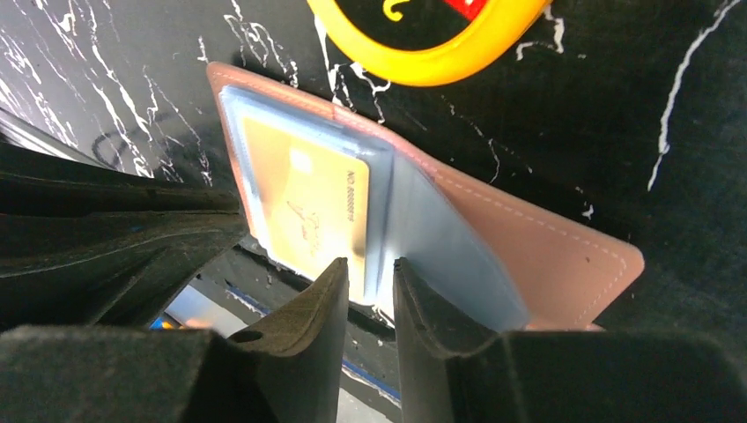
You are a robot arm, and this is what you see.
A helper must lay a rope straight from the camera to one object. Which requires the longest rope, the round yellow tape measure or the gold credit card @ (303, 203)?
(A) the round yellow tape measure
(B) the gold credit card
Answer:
B
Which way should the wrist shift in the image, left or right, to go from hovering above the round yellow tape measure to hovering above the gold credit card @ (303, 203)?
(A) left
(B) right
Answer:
A
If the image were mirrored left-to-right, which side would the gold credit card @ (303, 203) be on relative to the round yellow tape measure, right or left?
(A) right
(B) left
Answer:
A
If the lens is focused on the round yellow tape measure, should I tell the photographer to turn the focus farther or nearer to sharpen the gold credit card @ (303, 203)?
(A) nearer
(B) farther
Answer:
B
